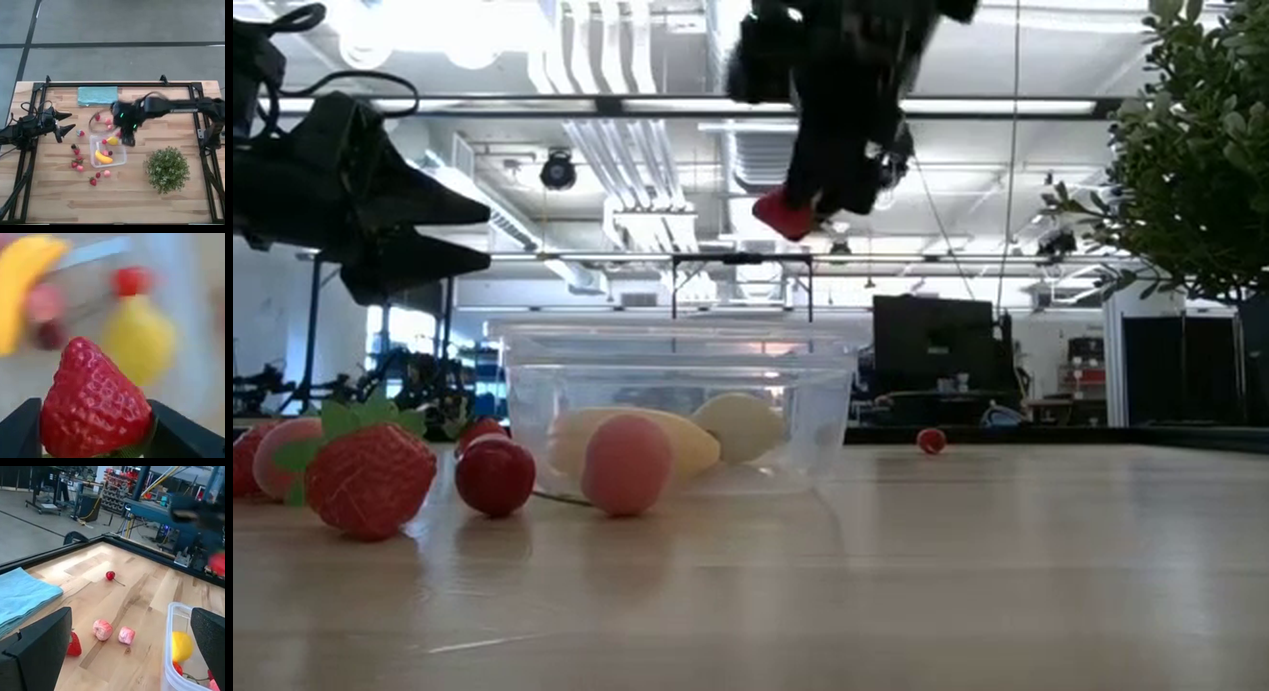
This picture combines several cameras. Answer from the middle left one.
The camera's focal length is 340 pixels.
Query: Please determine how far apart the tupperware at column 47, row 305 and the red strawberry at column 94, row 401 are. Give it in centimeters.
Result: 17.3
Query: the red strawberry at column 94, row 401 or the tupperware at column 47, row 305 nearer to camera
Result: red strawberry
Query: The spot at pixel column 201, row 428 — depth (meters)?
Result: 0.087
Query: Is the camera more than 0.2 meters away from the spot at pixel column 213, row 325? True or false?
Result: True
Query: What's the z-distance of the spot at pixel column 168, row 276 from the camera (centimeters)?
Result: 27.0
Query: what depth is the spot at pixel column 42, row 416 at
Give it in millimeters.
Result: 91
